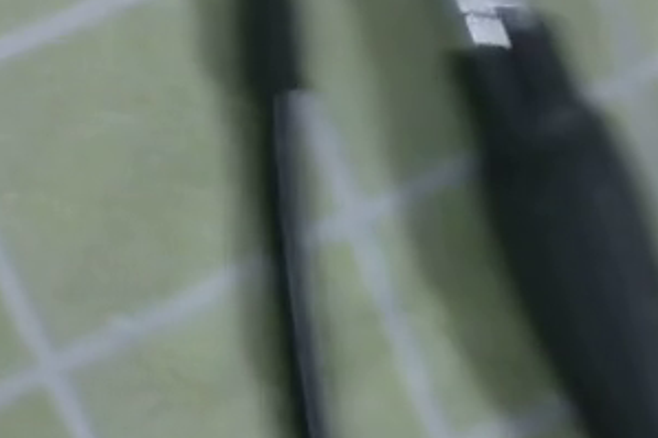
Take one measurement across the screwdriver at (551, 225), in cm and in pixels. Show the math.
Actual span ~ 1.9 cm
Endpoints: (500, 245), (638, 194)
Apparent span = sqrt((638 - 500)**2 + (245 - 194)**2) = 147 px
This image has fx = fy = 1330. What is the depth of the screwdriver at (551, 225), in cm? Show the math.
Distance = focal length * actual span / apparent span = 1330 * 1.9 / 147 = 17.2 cm
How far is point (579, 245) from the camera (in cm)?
18.1
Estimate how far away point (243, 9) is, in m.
0.176
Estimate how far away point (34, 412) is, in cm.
17.8
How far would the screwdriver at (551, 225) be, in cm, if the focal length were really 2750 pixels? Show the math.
Distance = focal length * actual span / apparent span = 2750 * 1.9 / 147 = 35.5 cm
